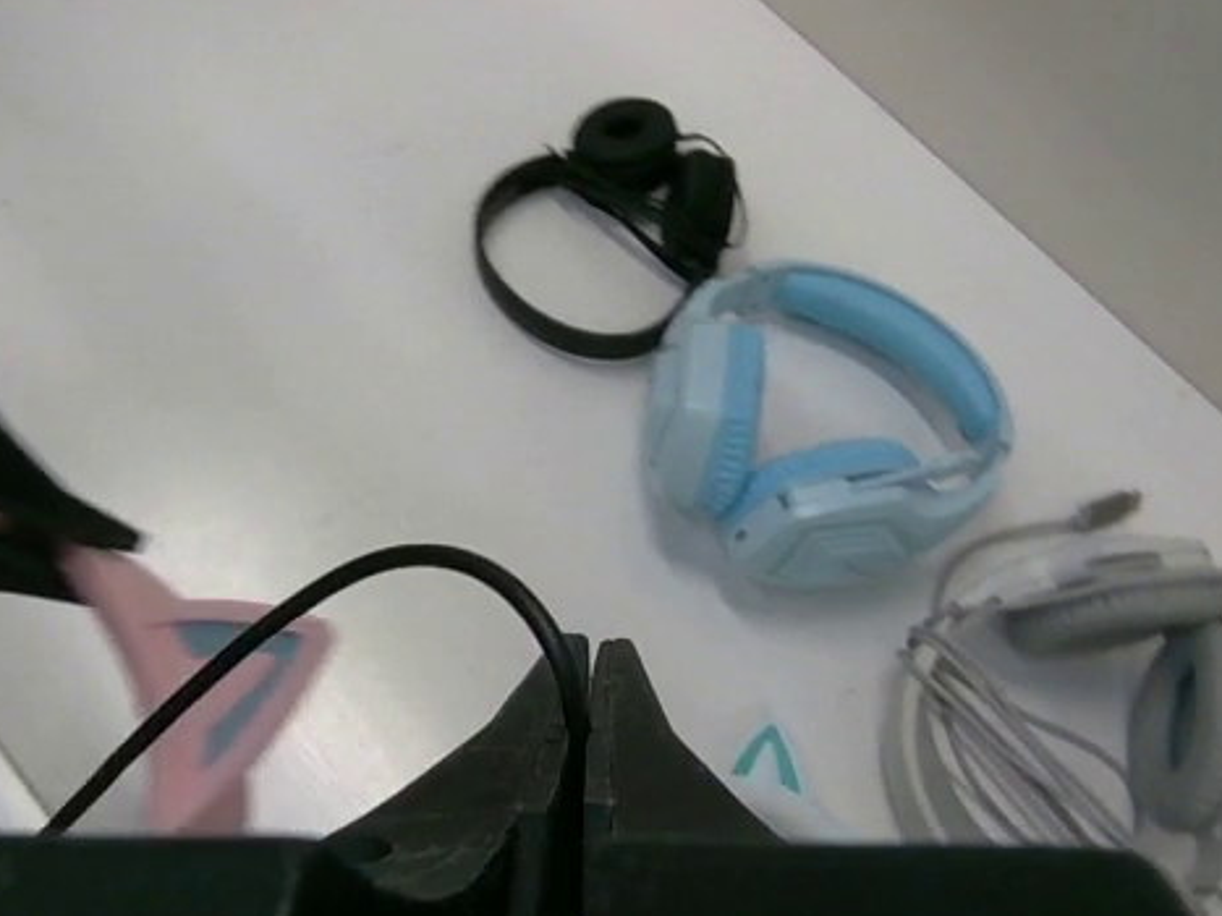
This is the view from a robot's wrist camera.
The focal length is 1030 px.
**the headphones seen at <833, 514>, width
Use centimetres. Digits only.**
18.9

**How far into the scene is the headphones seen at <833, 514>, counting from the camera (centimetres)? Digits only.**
50.2

